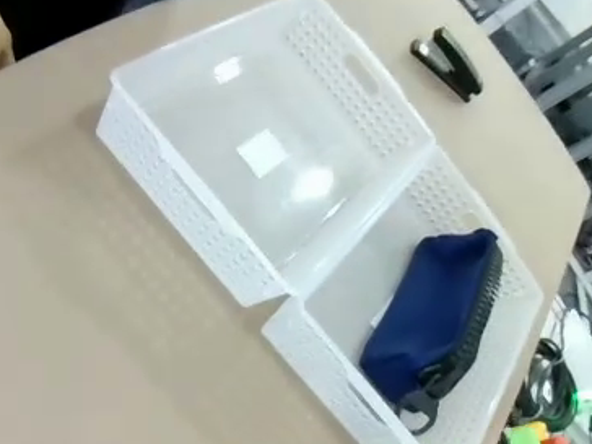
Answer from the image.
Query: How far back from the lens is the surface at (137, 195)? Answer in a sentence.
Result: Along the camera's viewing axis, the surface at (137, 195) is 465 mm out.
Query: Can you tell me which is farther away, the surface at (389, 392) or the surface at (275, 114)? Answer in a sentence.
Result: Ranking the surface at (389, 392) and the surface at (275, 114) by depth, the farther comes out as the surface at (275, 114).
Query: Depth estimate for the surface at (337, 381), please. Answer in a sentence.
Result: The surface at (337, 381) is at a depth of 450 mm.
